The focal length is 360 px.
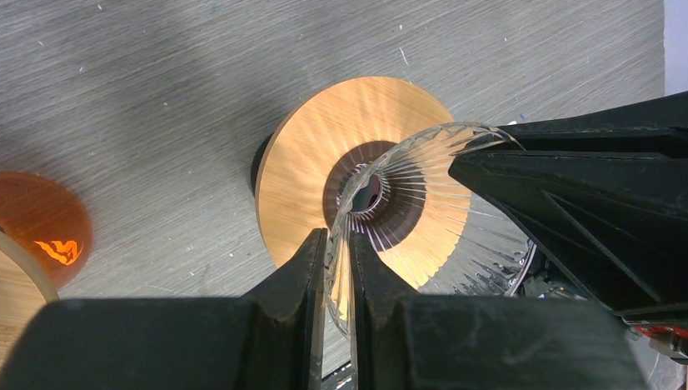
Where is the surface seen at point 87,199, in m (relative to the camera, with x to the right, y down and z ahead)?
(-0.185, 0.003, 0.256)

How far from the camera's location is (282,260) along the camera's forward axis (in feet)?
0.566

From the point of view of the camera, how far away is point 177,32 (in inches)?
10.03

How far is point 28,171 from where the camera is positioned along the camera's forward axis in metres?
0.239

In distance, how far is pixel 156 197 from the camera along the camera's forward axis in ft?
0.898

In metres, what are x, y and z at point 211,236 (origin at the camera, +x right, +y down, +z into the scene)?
(-0.110, 0.034, 0.297)

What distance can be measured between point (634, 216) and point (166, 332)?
12.5cm

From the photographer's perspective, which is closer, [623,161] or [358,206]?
[623,161]

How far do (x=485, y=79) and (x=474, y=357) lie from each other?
388mm

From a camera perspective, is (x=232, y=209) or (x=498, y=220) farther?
(x=232, y=209)

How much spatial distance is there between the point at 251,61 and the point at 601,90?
42.5 cm

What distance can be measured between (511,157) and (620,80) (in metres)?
0.458

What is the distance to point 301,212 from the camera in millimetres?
171

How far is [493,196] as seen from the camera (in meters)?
0.143

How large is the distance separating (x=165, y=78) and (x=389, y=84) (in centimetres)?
17.6

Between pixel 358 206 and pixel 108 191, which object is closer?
pixel 358 206

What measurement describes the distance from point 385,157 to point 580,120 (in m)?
0.077

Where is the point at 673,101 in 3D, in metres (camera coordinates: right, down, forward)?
(0.090, -0.026, 0.098)

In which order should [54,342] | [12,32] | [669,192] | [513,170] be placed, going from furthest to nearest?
[12,32] → [513,170] → [669,192] → [54,342]

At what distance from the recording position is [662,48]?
18.59 inches

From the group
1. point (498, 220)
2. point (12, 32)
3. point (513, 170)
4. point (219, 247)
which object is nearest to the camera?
point (513, 170)

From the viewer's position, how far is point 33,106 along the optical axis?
232mm

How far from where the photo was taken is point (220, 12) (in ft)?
0.861
